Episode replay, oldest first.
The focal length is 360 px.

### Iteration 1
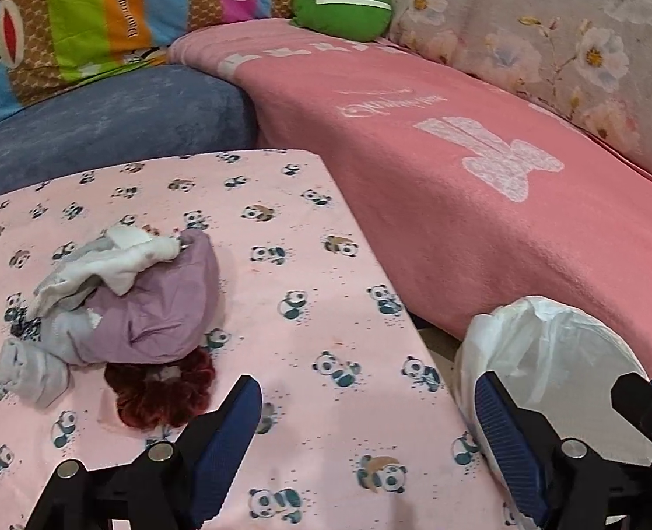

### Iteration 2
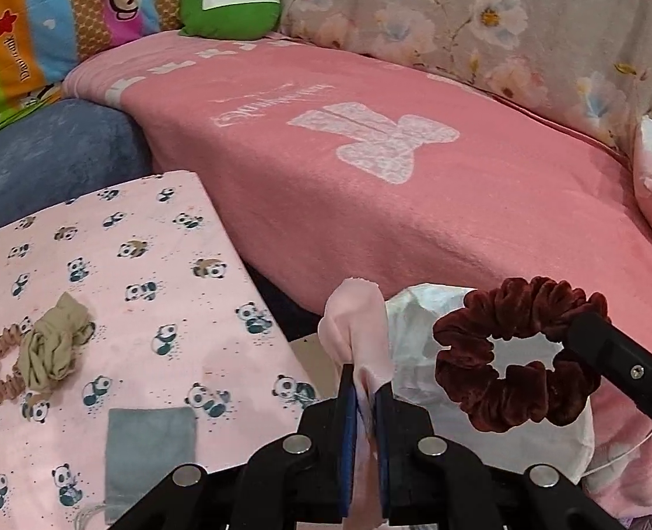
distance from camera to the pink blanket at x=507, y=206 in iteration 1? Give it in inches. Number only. 16.0
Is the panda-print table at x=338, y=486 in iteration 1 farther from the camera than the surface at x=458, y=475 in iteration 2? yes
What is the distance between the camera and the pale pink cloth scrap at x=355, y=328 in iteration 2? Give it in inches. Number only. 5.2
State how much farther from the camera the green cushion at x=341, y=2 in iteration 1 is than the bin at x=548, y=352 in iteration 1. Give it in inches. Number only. 23.9
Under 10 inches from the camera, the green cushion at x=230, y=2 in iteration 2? no
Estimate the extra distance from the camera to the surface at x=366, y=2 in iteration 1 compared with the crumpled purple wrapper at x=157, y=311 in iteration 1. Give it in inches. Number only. 29.2
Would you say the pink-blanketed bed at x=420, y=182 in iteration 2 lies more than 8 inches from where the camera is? yes
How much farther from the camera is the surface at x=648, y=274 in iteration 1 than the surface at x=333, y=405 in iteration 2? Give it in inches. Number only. 10.5
